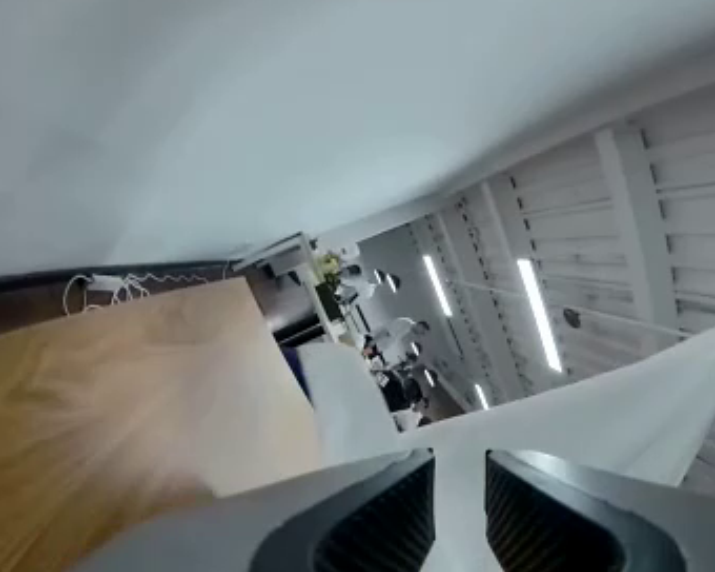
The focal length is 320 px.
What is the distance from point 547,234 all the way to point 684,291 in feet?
5.222

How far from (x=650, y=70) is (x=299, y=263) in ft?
13.887

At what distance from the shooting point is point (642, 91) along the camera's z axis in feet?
3.308

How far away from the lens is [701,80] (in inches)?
27.27

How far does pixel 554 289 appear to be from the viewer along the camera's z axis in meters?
3.131

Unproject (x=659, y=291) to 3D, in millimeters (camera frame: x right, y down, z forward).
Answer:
(2018, 14, 1516)

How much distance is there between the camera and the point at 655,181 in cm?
143.7

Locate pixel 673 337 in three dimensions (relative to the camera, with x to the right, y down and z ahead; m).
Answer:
(2.276, 0.375, 1.546)

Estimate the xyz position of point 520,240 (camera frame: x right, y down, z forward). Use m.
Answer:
(1.837, -0.550, 3.293)

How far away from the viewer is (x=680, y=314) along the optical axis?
60.25 inches

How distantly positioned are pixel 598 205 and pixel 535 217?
95.1cm

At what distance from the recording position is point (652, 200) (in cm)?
145.2

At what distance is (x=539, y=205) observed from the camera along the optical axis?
2.852 meters

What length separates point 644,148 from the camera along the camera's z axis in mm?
1415

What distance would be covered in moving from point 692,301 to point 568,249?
1.351m

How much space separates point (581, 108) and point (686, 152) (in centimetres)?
72.4

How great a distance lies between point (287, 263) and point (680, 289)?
14.459 feet

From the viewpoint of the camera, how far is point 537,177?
8.930ft
